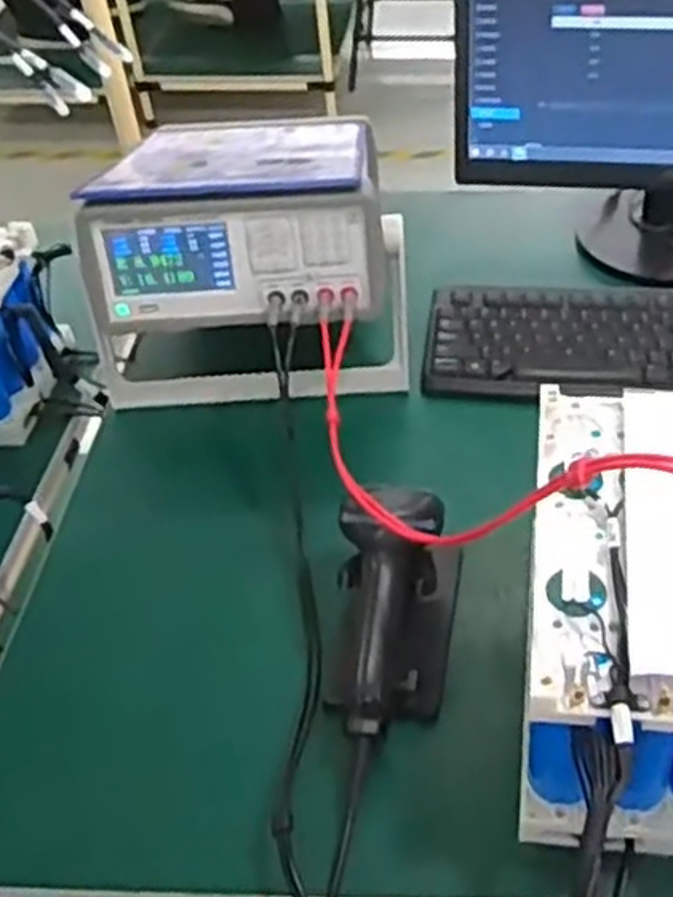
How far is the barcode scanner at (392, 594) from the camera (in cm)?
64.1
